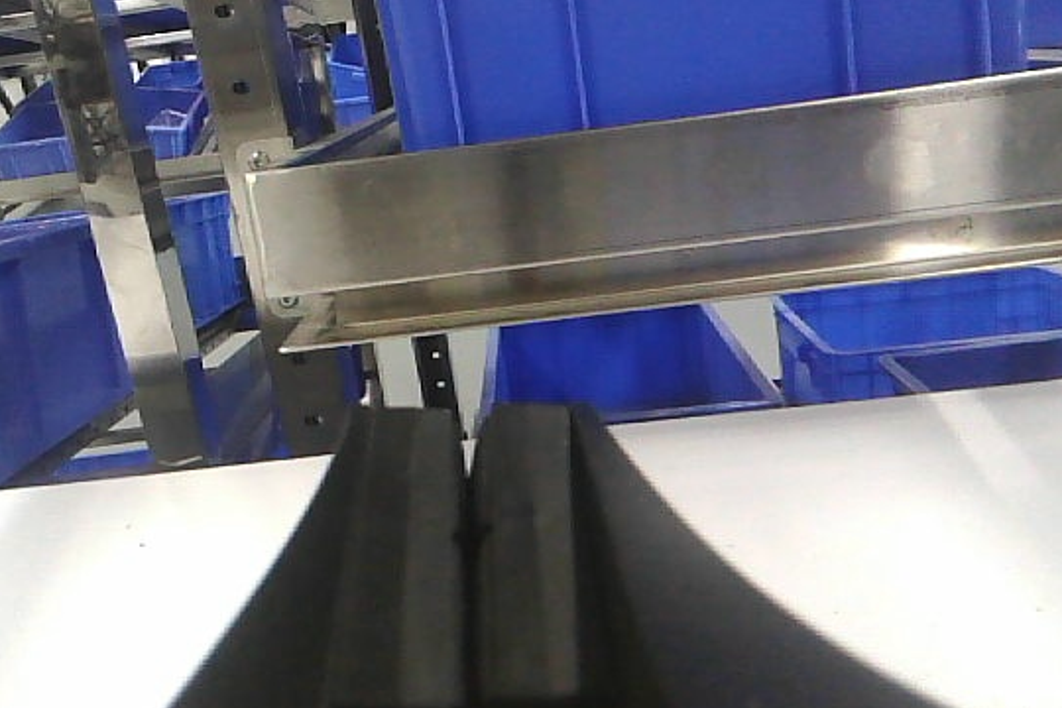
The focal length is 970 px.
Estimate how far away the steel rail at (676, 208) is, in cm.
55.3
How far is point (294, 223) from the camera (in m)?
0.528
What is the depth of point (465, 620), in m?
0.078
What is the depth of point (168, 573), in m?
0.483
